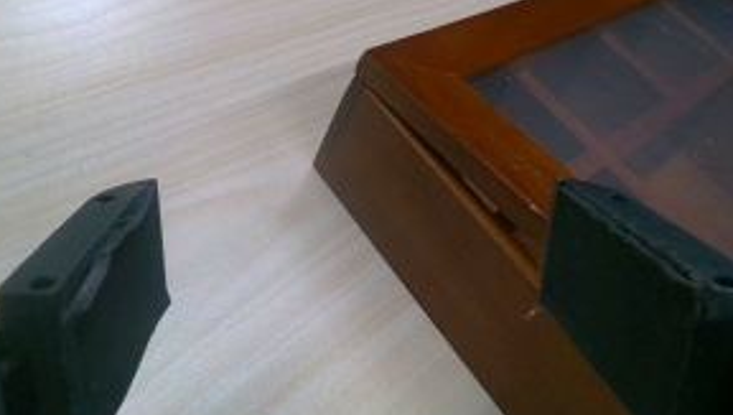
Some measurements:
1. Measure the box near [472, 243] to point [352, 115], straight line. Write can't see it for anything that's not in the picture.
~0.060 metres.
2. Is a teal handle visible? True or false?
False.
